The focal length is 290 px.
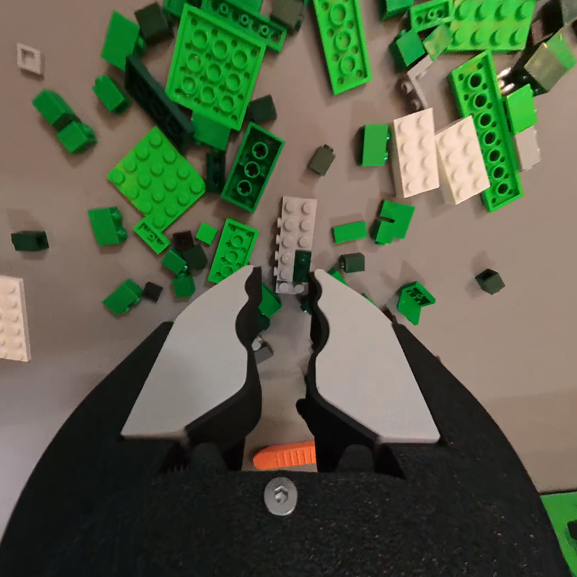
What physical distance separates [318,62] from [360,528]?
0.497 ft

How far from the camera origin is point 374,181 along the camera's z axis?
0.460ft

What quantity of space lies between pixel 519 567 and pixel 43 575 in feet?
0.23

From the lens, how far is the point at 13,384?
0.17m

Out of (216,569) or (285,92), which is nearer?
(216,569)

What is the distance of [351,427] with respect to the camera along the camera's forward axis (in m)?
0.06

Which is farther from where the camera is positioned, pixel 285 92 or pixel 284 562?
pixel 285 92

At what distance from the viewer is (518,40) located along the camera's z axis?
0.389 ft

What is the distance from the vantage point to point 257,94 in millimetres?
125

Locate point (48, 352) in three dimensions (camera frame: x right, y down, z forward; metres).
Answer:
(-0.134, 0.035, 0.160)

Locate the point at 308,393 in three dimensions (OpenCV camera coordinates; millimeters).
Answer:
(5, 27, 74)

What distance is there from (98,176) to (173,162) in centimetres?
3.6

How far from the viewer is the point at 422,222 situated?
148mm

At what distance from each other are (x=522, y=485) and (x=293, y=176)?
12.8 centimetres

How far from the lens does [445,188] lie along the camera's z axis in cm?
13.8

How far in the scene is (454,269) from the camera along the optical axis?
0.16 meters

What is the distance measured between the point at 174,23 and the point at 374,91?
8.4 centimetres

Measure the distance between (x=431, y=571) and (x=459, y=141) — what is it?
14.4cm

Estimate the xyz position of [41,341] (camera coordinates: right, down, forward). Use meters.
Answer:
(-0.136, 0.029, 0.158)

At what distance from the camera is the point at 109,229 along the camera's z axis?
0.433ft
